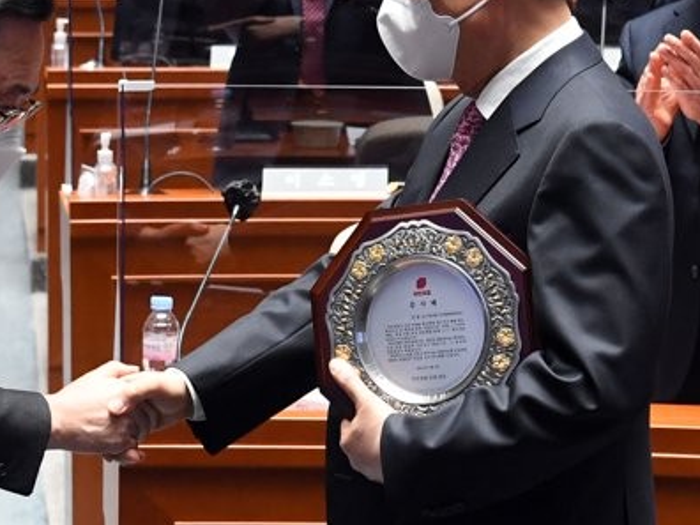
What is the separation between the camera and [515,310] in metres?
2.03

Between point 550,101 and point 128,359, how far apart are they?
1.01 metres

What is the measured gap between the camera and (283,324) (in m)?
2.40

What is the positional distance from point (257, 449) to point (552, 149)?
100cm

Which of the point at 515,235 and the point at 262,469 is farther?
the point at 262,469

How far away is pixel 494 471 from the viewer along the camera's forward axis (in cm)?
201

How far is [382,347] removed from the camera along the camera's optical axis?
2.12 meters

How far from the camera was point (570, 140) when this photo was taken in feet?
6.63

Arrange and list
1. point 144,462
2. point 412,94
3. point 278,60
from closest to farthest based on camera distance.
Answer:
point 144,462 → point 412,94 → point 278,60

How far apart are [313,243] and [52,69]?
2.63 m

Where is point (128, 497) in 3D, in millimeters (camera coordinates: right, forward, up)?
(-287, 2941, -305)

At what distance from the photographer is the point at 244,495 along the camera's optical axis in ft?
9.68

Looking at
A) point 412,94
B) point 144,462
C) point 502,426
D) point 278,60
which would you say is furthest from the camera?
point 278,60

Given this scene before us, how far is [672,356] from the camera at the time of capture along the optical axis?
302 cm

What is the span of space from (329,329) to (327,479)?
153mm

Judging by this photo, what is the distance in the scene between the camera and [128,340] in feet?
9.53

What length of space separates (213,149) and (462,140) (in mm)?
1332

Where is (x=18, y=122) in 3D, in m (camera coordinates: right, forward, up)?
(-0.32, 2.15, 0.13)

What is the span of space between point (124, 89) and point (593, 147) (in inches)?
56.9

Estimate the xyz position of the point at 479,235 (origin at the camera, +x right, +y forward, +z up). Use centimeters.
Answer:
(11, 203, 2)

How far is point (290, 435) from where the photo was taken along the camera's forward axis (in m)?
2.93

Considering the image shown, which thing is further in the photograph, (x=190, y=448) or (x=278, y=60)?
(x=278, y=60)

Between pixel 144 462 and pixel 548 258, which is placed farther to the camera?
pixel 144 462
